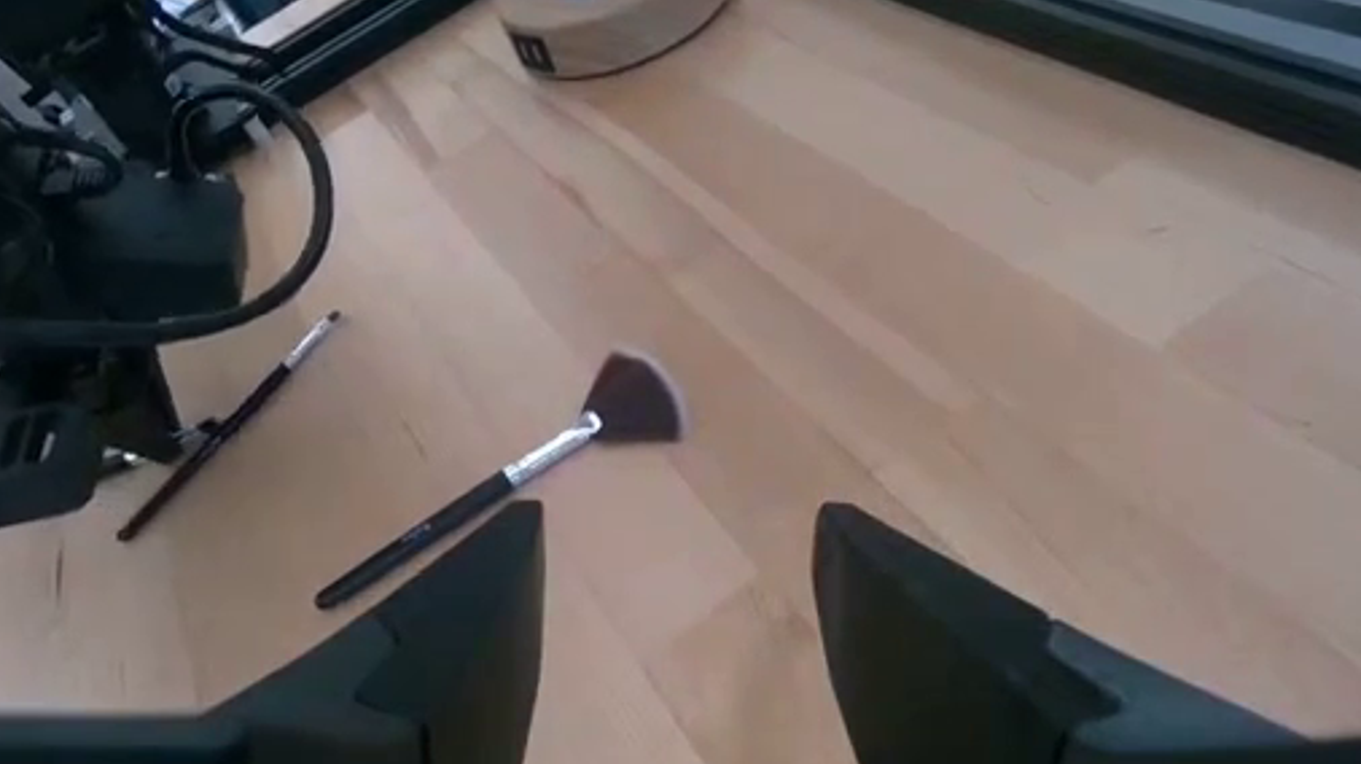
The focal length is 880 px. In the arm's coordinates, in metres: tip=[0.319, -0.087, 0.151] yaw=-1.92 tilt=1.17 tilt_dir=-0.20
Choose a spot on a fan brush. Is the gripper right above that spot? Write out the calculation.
Fan brush: at (517, 474)
Where the gripper would land: below the picture
Gap right in the picture ≈ -0.089 m
Gap up in the picture ≈ 0.152 m
Picture right, in the arm's axes = (cos(yaw), sin(yaw)) = (cos(-1.92), sin(-1.92)) = (-0.342, -0.940)
Picture up, in the arm's axes = (-sin(yaw), cos(yaw)) = (0.940, -0.342)
Move = gap right × picture right + gap up × picture up = -0.089 × (-0.342, -0.940) + 0.152 × (0.940, -0.342) = (0.173, 0.032) m
Goal = tip + move = (0.319, -0.087) + (0.173, 0.032) = (0.492, -0.055) m
Distance to move = √(0.173² + 0.032²) = 0.176 m
Lined up (within 0.02 m)? 0.176 ≥ 0.02, so no
